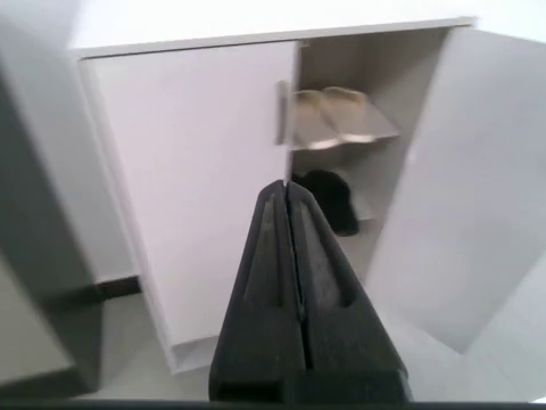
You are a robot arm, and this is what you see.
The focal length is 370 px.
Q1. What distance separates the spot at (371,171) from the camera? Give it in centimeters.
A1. 82.7

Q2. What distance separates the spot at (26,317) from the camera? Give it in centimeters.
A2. 63.5

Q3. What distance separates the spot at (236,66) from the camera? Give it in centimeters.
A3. 47.9

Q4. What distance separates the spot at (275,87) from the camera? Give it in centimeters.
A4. 51.4

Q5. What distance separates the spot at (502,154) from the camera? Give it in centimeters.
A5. 59.3

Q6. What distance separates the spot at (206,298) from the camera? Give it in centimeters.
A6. 75.1

